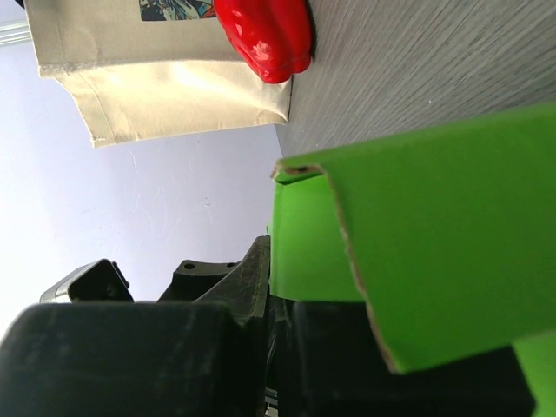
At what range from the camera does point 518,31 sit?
0.308 feet

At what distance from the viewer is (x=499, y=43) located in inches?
3.98

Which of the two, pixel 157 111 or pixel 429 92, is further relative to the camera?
pixel 157 111

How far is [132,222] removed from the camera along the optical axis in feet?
2.23

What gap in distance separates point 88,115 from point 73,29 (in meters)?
0.11

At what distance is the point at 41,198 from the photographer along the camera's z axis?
2.191 feet

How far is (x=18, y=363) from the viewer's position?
31 millimetres

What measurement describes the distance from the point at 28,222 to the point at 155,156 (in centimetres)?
28.0

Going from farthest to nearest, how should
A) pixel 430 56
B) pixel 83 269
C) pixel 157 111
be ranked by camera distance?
pixel 157 111 > pixel 83 269 > pixel 430 56

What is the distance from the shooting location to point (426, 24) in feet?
0.43

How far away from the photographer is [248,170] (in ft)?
2.30

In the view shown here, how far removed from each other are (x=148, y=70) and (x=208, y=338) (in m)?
0.38

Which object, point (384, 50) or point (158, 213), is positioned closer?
point (384, 50)

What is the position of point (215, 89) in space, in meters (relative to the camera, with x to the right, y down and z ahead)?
(-0.074, -0.140, 0.398)

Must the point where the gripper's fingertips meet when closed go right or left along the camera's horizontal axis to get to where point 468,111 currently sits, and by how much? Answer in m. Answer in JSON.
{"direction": "right", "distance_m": 0.071}

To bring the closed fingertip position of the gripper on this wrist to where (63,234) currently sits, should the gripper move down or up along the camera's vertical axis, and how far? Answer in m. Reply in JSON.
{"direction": "down", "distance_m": 0.035}

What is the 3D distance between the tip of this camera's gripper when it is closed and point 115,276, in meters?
0.13

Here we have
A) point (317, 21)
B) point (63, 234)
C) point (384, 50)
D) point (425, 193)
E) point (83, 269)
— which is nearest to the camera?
point (425, 193)

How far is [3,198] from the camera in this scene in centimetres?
66.2

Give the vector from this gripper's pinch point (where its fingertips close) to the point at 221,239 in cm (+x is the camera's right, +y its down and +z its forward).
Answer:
(-11.4, 4.5, 54.3)

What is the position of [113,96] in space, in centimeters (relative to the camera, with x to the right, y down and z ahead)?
(-19.5, -13.1, 39.6)

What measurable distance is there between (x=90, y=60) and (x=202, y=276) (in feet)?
0.84

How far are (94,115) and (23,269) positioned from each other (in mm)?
443

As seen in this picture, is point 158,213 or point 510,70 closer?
point 510,70

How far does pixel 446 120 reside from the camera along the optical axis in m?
0.14

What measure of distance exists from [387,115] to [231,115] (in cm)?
30.3

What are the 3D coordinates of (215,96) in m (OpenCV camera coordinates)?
(-0.079, -0.136, 0.416)
